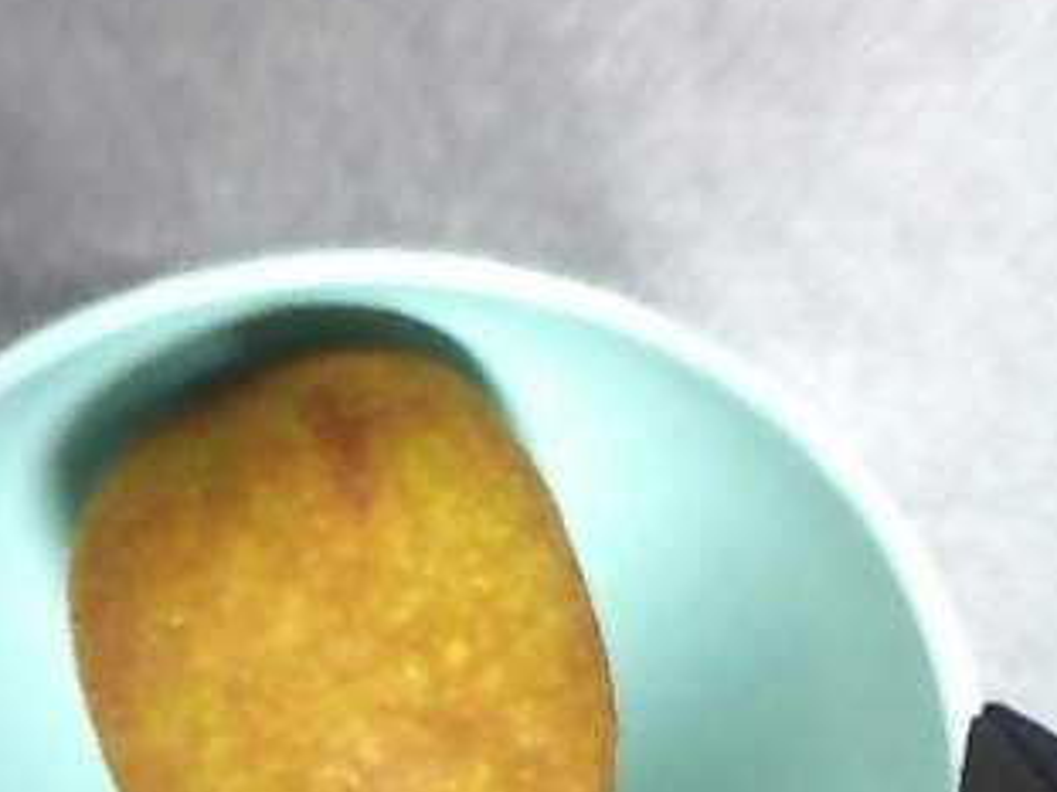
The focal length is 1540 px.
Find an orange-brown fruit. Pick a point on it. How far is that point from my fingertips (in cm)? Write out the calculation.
Where the fingertips would meet: at (411, 756), depth ≈ 12.3 cm
Orange-brown fruit: at (341, 637), depth ≈ 15.6 cm
Forward = object depth − fingertip depth = 15.6 − 12.3 = 3.3 cm
Right of the fingertips ≈ -0.7 cm
Down from the fingertips ≈ -0.4 cm
Total distance = √(forward² + right² + down²) = √(3.3² + (-0.7)² + (-0.4)²) = 3.4 cm
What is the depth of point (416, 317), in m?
0.18
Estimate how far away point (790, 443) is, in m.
0.14
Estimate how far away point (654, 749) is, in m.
0.20
